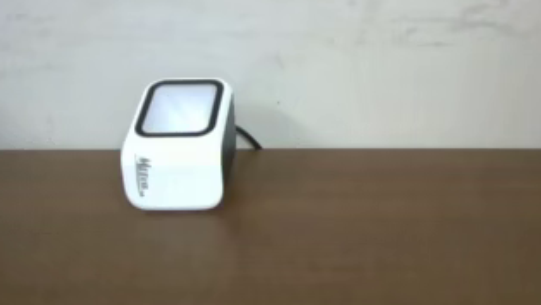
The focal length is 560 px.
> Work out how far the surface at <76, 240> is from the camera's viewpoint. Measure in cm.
~48.5 cm
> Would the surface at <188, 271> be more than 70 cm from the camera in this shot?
nope
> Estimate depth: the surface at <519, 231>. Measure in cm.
~44.2 cm
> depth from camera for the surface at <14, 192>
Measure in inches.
~22.9 in
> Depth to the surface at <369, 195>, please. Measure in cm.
~51.9 cm
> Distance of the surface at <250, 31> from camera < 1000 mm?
yep
